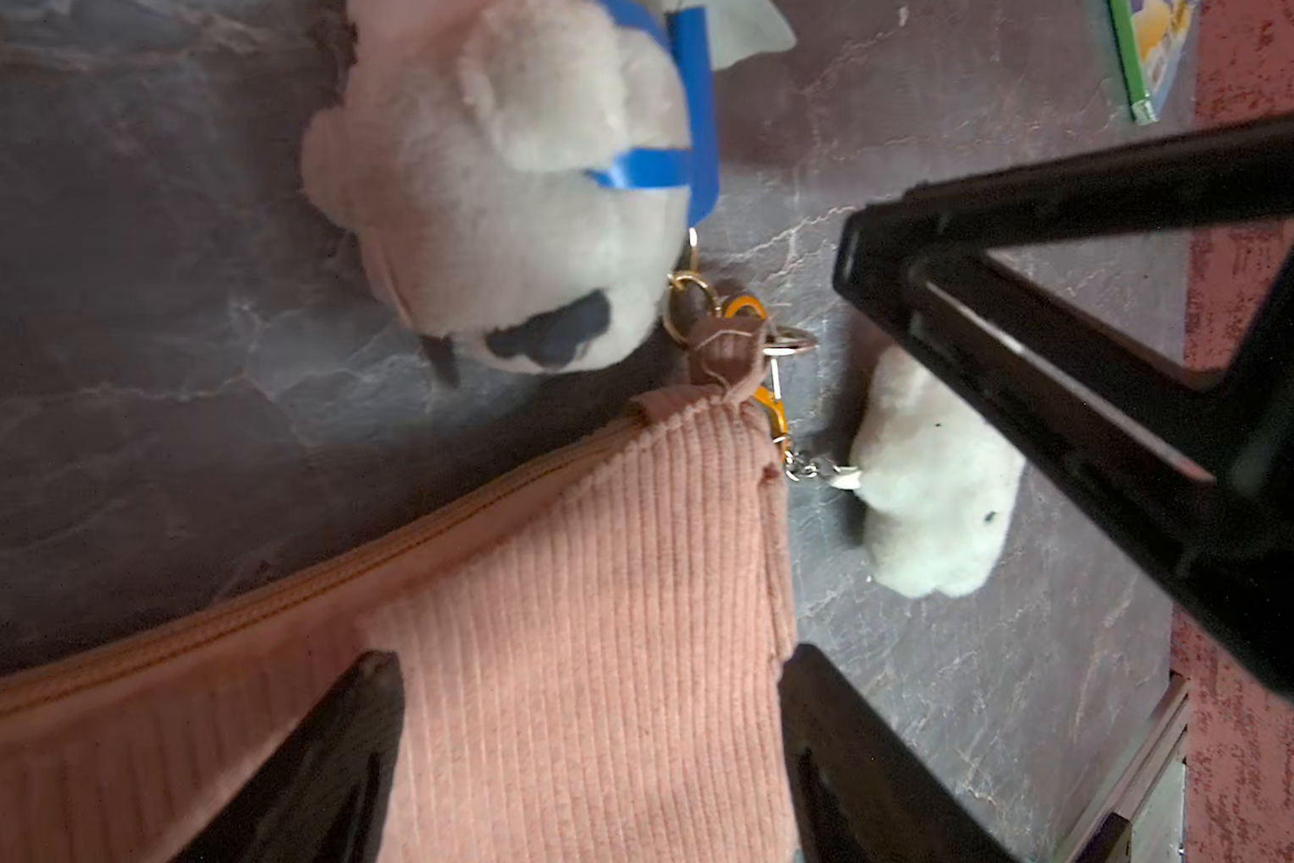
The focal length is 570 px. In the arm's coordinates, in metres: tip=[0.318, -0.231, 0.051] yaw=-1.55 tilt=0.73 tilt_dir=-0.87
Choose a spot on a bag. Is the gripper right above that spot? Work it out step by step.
Bag: at (531, 534)
Going straight down, the gripper lands at: (512, 608)
Gap right in the picture ≈ 0.004 m
Gap up in the picture ≈ 0.014 m
Picture right, in the arm's axes = (cos(yaw), sin(yaw)) = (cos(-1.55), sin(-1.55)) = (0.021, -1.000)
Picture up, in the arm's axes = (-sin(yaw), cos(yaw)) = (1.000, 0.021)
Move = gap right × picture right + gap up × picture up = 0.004 × (0.021, -1.000) + 0.014 × (1.000, 0.021) = (0.014, -0.004) m
New position = tip + move = (0.318, -0.231) + (0.014, -0.004) = (0.332, -0.235) m
Distance to move = √(0.014² + (-0.004)²) = 0.015 m
Lined up (within 0.02 m)? 0.015 < 0.02, so yes
